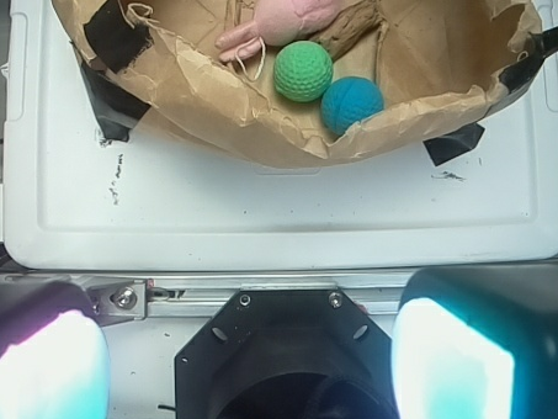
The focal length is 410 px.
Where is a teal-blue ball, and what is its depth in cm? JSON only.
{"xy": [354, 99], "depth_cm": 25.2}
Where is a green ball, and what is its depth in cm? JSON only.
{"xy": [304, 64], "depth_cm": 25.8}
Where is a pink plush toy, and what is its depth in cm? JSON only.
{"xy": [298, 9], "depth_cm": 25.9}
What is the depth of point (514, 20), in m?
0.198
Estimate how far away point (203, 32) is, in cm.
29.0
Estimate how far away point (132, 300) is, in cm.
27.4
